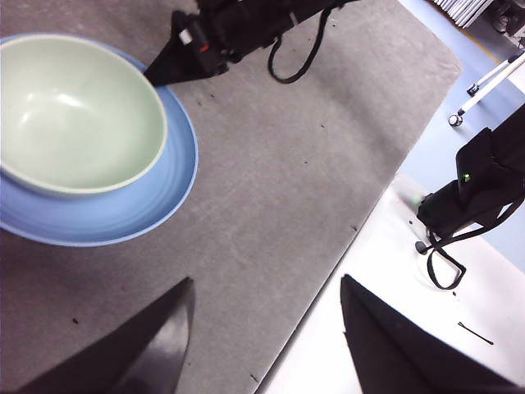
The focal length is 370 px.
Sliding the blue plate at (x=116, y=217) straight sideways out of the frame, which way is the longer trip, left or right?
right
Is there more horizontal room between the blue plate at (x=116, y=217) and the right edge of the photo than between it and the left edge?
yes
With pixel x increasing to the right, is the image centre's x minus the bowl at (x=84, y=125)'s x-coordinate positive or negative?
positive
